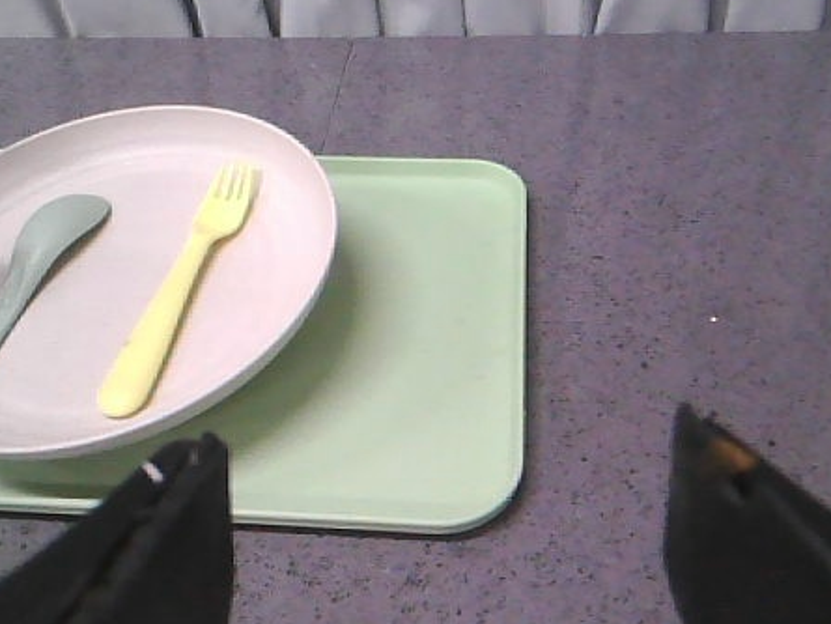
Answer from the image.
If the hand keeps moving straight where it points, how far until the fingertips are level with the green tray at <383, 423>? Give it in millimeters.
264 mm
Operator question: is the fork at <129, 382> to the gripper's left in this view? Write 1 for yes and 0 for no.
1
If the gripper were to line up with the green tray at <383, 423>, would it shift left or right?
left
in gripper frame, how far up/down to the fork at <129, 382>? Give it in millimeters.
down 143 mm
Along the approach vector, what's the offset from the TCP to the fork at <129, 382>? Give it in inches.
11.4 in
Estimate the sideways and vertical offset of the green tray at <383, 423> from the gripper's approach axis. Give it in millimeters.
left 24 mm / down 150 mm
